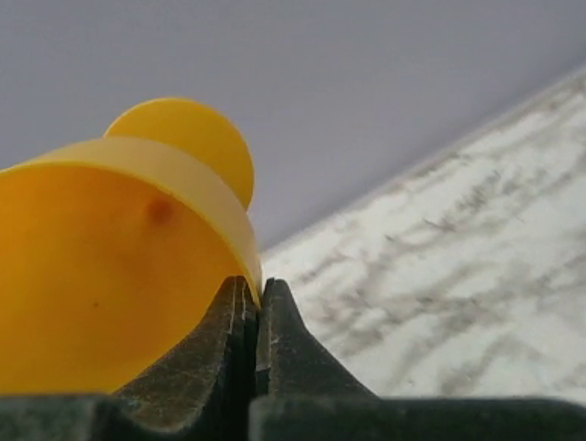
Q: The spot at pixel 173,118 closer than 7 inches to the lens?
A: no
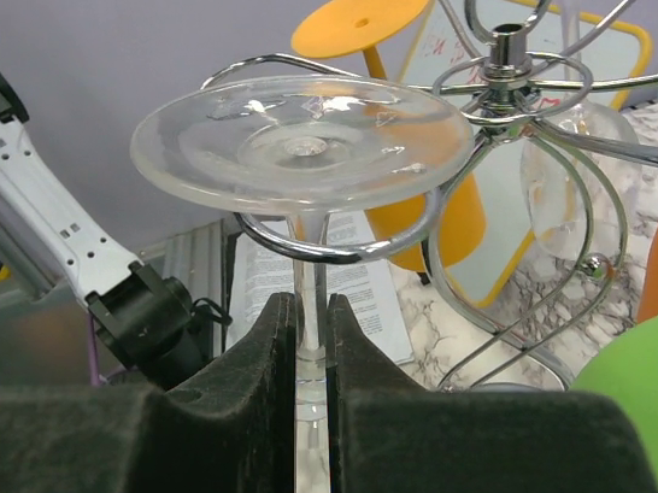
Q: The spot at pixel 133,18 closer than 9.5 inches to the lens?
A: no
